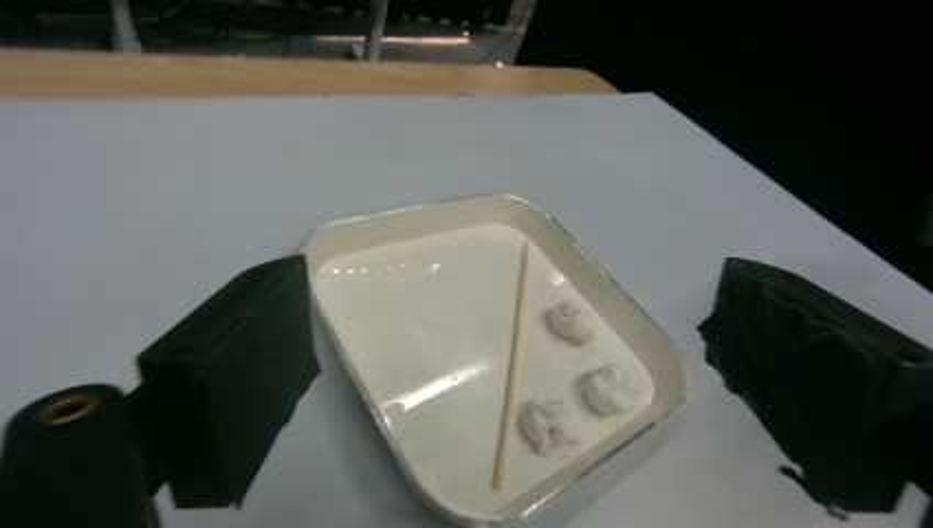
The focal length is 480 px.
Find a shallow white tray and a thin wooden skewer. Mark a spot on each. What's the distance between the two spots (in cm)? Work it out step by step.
Shallow white tray: pixel (412, 269), depth ≈ 24.1 cm
Thin wooden skewer: pixel (522, 267), depth ≈ 26.5 cm
Gap across the image ≈ 5.8 cm
Depth gap = 26.5 - 24.1 = 2.4 cm
Total distance = sqrt(gap across the image^2 + depth gap^2) = sqrt(5.8^2 + 2.4^2) = 6.3 cm
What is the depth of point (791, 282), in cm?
7.9
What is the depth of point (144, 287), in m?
0.191
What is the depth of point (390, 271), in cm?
23.5
